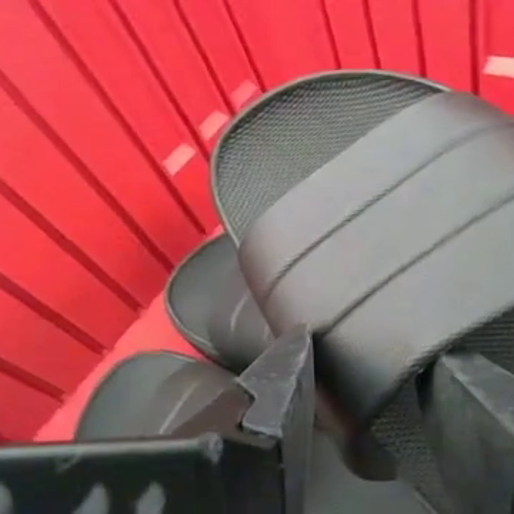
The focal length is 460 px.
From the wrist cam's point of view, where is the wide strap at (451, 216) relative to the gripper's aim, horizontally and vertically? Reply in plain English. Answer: Needs 2.0 cm to the right and 2.8 cm up to point at the wide strap at (451, 216).
